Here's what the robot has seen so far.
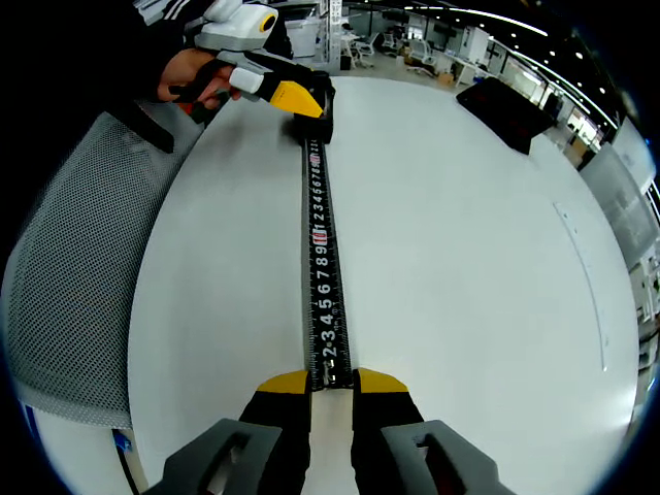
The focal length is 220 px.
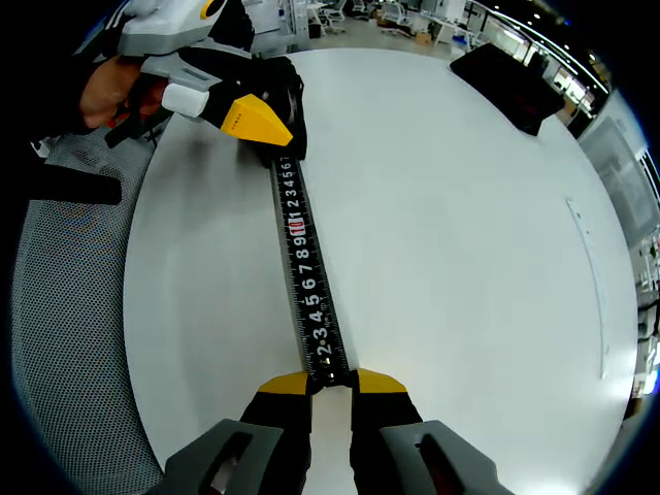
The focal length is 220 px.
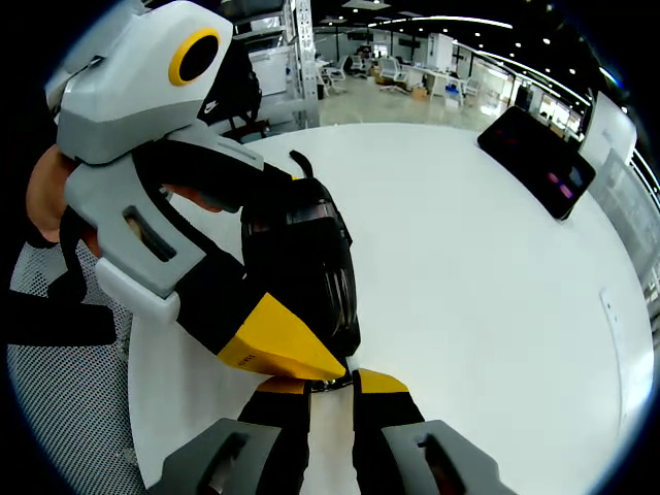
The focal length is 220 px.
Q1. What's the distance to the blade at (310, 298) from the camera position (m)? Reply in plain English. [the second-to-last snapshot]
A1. 0.120 m or so.

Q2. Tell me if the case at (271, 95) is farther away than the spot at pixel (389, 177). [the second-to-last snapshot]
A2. no

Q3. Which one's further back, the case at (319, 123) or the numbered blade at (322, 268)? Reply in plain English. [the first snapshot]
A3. The case is farther.

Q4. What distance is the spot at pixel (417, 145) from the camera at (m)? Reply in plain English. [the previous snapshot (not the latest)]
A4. Around 0.186 m.

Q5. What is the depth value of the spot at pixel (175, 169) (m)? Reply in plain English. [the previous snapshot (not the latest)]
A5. About 0.189 m.

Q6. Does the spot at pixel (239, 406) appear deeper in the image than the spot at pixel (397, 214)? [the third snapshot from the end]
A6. no

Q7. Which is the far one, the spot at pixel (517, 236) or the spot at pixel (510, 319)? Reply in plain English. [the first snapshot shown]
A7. The spot at pixel (517, 236) is more distant.

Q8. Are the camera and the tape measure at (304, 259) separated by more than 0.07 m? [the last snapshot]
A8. yes

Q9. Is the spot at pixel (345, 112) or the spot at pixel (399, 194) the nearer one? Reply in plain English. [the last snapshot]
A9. Going with the spot at pixel (399, 194).

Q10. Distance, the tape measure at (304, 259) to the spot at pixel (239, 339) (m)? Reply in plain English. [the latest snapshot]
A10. That's roughly 0.043 m.

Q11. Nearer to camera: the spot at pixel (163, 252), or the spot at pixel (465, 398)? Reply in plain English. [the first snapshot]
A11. The spot at pixel (465, 398) is nearer the lens.

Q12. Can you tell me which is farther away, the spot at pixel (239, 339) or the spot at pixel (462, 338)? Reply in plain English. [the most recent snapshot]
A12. the spot at pixel (462, 338)

